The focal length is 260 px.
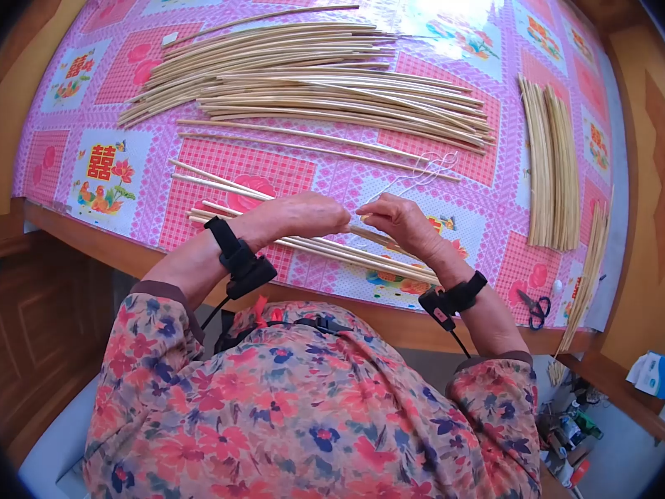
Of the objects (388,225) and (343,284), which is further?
(343,284)

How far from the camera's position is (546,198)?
50.8 centimetres

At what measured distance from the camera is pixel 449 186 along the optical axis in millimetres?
487

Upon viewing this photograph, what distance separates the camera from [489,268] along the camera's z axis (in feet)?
1.721

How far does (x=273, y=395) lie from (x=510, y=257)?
61.9 centimetres

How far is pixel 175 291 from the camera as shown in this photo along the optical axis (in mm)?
238

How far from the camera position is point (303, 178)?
0.464 m

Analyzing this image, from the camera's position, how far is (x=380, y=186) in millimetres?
476

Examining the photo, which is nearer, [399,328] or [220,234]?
[220,234]

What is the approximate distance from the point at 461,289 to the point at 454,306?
0.032 m

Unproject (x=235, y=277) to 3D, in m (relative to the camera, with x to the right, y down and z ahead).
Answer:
(-0.123, 0.036, 0.310)

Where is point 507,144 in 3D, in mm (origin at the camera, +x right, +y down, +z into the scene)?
(430, -259, 483)

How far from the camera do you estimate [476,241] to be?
0.510 metres

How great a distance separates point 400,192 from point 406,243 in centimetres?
16.9

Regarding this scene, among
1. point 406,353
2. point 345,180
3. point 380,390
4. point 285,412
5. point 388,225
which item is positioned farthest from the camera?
point 406,353

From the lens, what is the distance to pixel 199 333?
0.273 metres

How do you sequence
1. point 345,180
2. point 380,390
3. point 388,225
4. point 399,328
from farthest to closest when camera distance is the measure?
point 399,328, point 345,180, point 388,225, point 380,390

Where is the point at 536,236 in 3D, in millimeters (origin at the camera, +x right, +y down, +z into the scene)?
(541, -34, 519)

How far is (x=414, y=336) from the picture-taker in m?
0.522

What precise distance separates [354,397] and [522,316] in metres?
0.632

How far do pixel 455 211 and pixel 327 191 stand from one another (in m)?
0.275

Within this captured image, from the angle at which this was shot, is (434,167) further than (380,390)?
Yes

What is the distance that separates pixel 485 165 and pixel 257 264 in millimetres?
516
